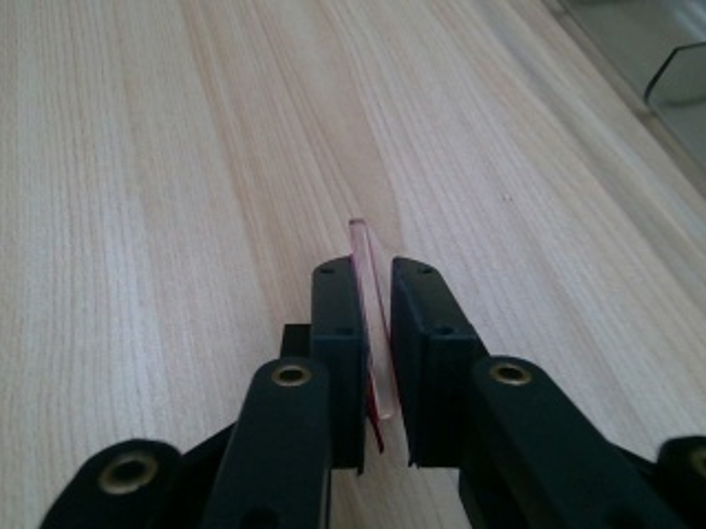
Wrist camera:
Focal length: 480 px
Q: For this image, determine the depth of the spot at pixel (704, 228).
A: The spot at pixel (704, 228) lies at roughly 14.4 cm from the camera.
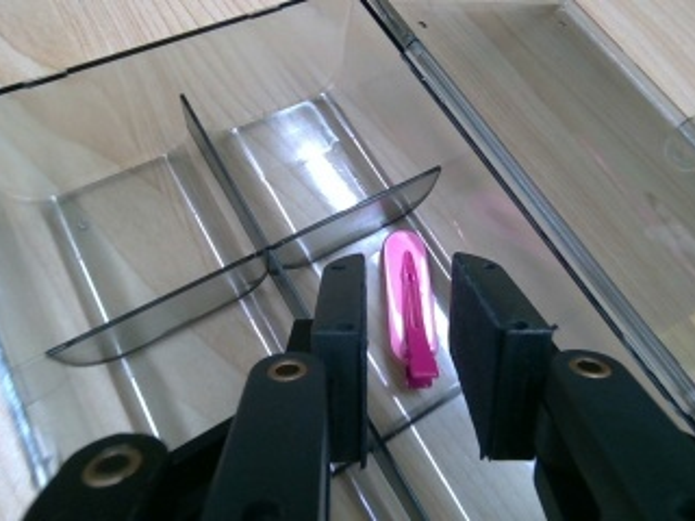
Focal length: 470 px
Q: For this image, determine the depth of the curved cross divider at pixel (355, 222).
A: The curved cross divider at pixel (355, 222) lies at roughly 14.6 cm from the camera.
